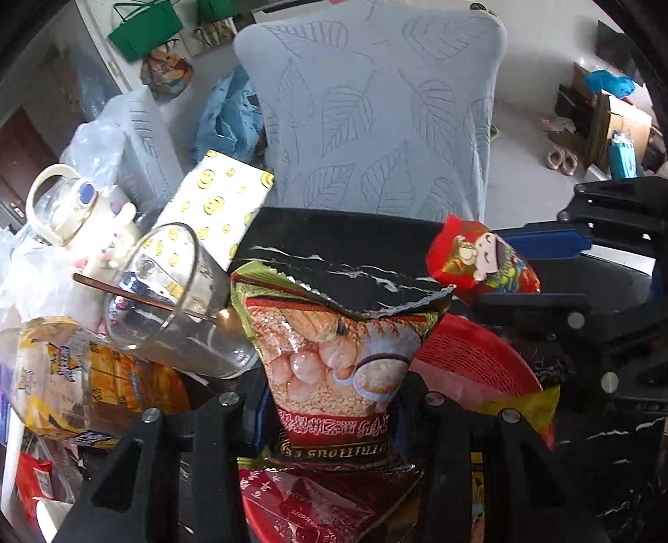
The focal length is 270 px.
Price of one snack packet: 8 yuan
**Question:** is the spot at pixel (351,416) behind the spot at pixel (152,240) depth-wise
(yes/no)
**Answer:** No

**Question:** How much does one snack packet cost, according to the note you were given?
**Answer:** One snack packet costs 8 yuan.

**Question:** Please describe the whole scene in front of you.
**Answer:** A black gripper is at a dark marbled table covered with food packets, a clear glass cup with a spoon in it, a white kettle-like item and a red mesh basket. A chair with a pale leaf-patterned cover stands behind the table. Further back are hanging bags, a pair of shoes on the floor and some boxes.

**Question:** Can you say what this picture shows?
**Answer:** It shows a black gripper around a colourful food packet, above a dark marbled table crowded with snacks, a glass cup and a red basket.

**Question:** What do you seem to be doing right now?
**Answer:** I seem to be picking up or placing a food packet with the gripper at a cluttered table.

**Question:** How much farther away does the spot at pixel (475,355) sit than the cereal packet @ (343,360)? A rough figure will do.
**Answer:** 0.06 m

**Question:** Checking: how far is the red basket @ (473,360) from my camera right now? A rough figure will do.
**Answer:** 0.13 m

